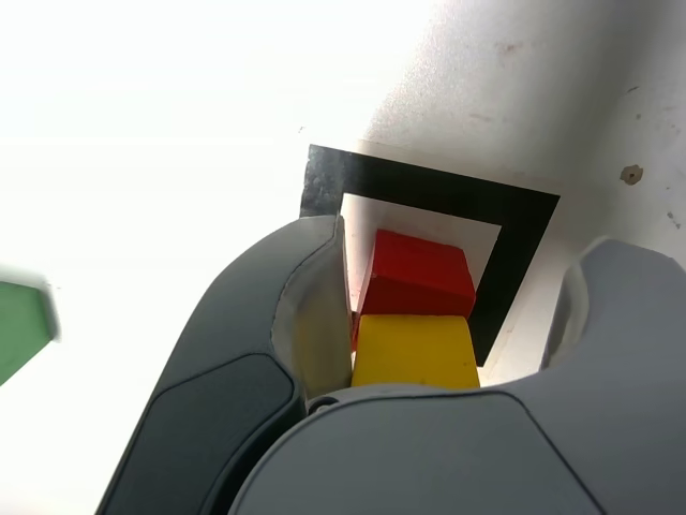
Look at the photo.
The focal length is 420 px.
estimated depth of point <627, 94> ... 15.0 centimeters
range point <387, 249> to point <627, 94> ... 10.4 centimeters
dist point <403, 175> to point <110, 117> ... 12.9 centimeters
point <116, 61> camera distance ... 16.9 centimeters
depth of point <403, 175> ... 17.5 centimeters
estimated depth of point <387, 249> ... 17.3 centimeters
